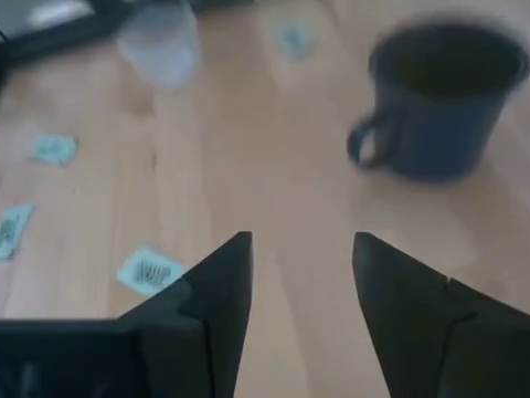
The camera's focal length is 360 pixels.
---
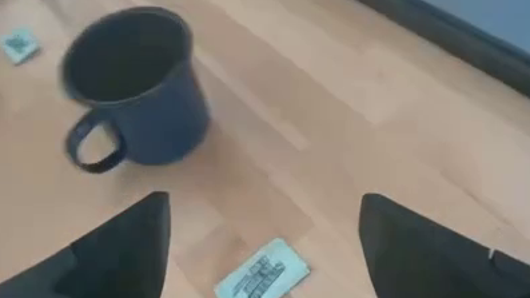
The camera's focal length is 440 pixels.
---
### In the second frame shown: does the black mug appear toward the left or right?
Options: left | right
left

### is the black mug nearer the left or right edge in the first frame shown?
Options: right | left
right

